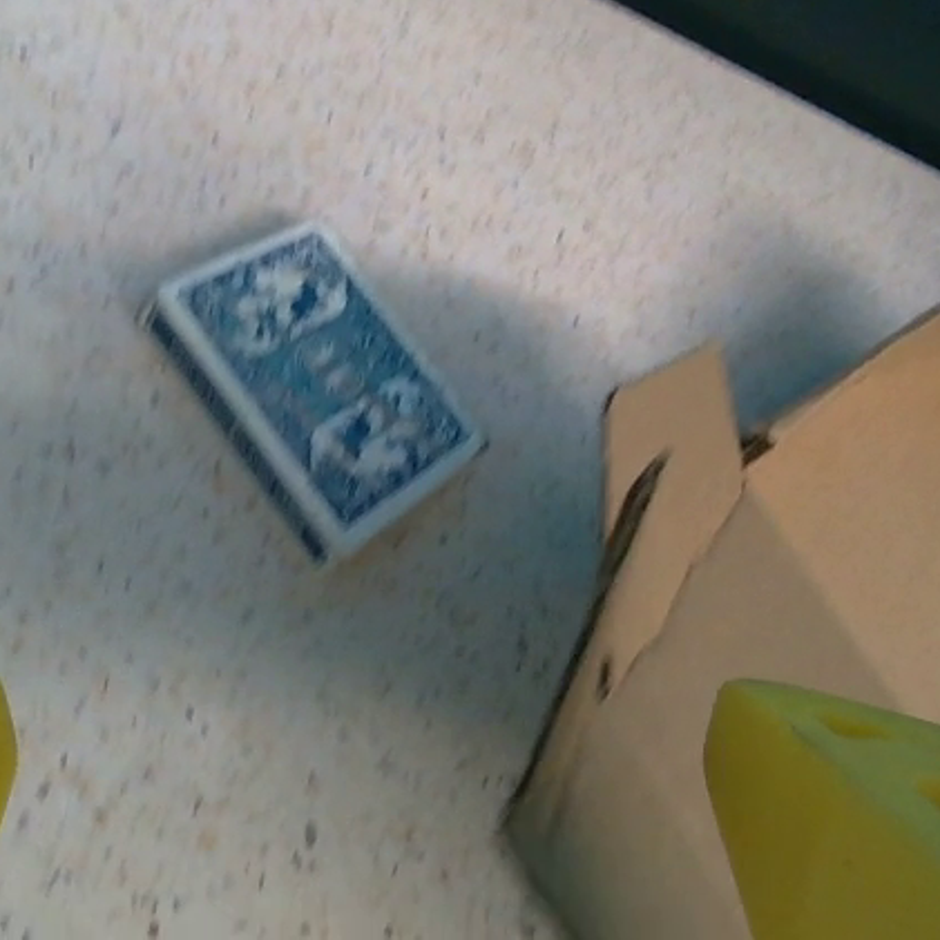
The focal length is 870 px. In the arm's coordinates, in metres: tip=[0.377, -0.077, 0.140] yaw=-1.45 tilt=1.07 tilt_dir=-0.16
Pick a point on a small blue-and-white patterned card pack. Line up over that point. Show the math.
Small blue-and-white patterned card pack: at (313, 387)
Where the gripper would land: (104, 815)
Offset right in the picture ≈ 0.037 m
Offset up in the picture ≈ 0.109 m
Picture right, in the arm's axes = (cos(yaw), sin(yaw)) = (cos(-1.45), sin(-1.45)) = (0.121, -0.993)
Picture up, in the arm's axes = (-sin(yaw), cos(yaw)) = (0.993, 0.121)
Move = offset right × picture right + offset up × picture up = 0.037 × (0.121, -0.993) + 0.109 × (0.993, 0.121) = (0.113, -0.024) m
Goal = tip + move = (0.377, -0.077) + (0.113, -0.024) = (0.490, -0.101) m
Length of the move = √(0.113² + (-0.024)²) = 0.116 m
Lined up before moving (within 0.02 m)? 0.116 ≥ 0.02, so no
